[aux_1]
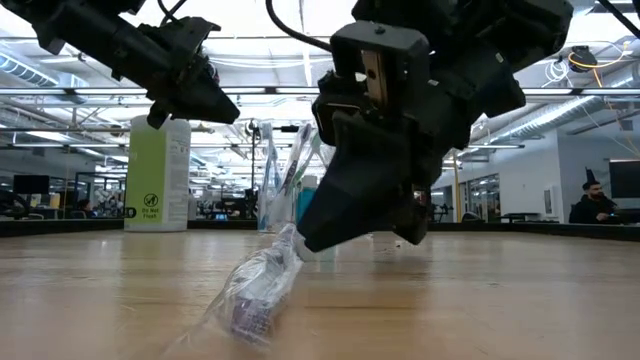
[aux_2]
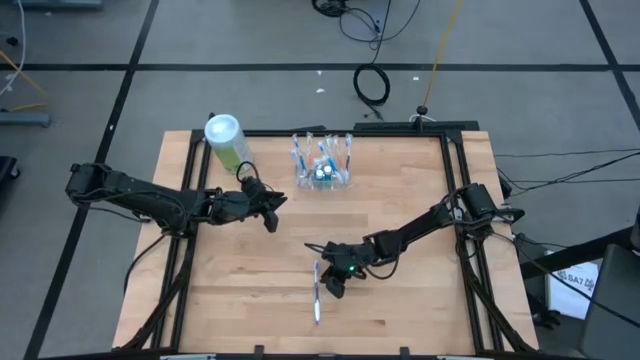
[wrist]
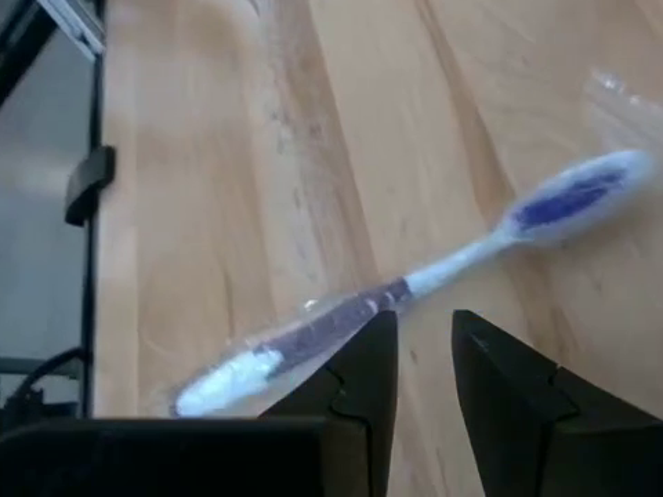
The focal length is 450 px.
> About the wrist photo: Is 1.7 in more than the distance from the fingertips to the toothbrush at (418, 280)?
yes
